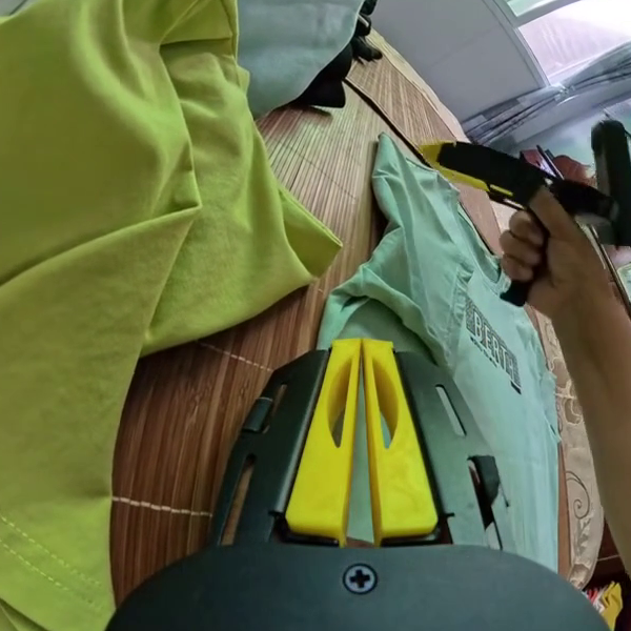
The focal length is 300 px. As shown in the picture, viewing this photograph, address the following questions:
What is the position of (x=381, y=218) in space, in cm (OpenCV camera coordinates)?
(7.2, -11.2, 32.4)

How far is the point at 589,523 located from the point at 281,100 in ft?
4.001

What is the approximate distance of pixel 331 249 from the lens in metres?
0.202

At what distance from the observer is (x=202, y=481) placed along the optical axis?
0.122 meters

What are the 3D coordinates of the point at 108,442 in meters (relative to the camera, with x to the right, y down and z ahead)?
(-0.083, 0.046, 0.095)

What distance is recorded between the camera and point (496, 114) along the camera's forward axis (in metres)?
1.762

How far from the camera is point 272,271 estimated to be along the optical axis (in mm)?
167

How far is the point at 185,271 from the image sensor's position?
0.128m

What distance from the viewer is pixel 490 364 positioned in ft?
1.281

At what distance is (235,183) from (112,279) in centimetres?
8.9

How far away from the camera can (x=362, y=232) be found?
11.27 inches

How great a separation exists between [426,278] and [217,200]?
264mm

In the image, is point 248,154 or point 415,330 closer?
point 248,154

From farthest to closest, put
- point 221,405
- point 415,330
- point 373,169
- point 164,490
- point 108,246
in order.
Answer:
1. point 373,169
2. point 415,330
3. point 221,405
4. point 164,490
5. point 108,246

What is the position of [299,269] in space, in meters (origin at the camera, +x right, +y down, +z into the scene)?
(-0.010, -0.028, 0.181)

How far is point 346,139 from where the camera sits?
1.138ft

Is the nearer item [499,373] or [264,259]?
[264,259]

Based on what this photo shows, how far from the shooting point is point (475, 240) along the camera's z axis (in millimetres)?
541

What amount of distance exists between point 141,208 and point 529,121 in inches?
113.22

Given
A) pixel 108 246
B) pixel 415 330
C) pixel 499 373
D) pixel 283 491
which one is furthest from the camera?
pixel 499 373

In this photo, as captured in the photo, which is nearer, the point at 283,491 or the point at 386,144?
the point at 283,491

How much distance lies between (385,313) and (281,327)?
107 millimetres

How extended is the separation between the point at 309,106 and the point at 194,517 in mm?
411
